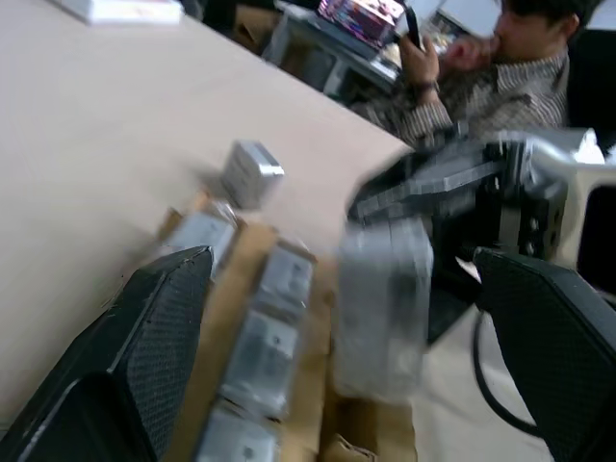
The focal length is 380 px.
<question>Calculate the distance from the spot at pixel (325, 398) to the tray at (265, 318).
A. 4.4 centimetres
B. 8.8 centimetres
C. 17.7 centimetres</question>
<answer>A.</answer>
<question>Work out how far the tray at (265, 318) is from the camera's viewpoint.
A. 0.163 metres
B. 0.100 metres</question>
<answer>A.</answer>
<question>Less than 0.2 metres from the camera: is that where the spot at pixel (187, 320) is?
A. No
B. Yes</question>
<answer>B.</answer>
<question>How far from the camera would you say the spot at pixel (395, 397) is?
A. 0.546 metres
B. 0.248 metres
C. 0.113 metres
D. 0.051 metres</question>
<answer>C.</answer>
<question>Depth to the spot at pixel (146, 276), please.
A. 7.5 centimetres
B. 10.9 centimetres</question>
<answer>A.</answer>
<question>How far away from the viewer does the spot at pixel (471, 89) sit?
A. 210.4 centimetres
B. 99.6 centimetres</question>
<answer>B.</answer>
